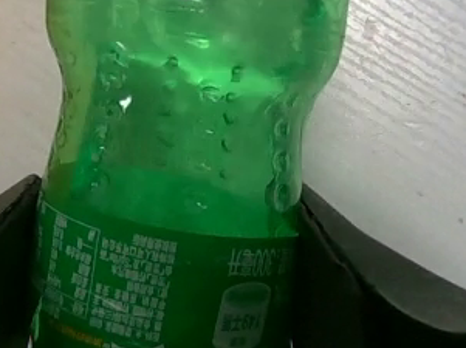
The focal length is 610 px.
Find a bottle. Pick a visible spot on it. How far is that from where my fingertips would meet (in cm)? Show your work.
Where the fingertips would meet: at (165, 192), depth ≈ 14.9 cm
Bottle: at (195, 16), depth ≈ 10.5 cm
Forward = object depth - fingertip depth = 10.5 - 14.9 = -4.4 cm
Right of the fingertips ≈ 0.7 cm
Down from the fingertips ≈ -3.5 cm
Straight-line distance = √(forward² + right² + down²) = √((-4.4)² + 0.7² + (-3.5)²) = 5.7 cm
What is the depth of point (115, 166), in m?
0.108
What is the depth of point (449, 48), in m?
0.175
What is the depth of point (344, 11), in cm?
12.0
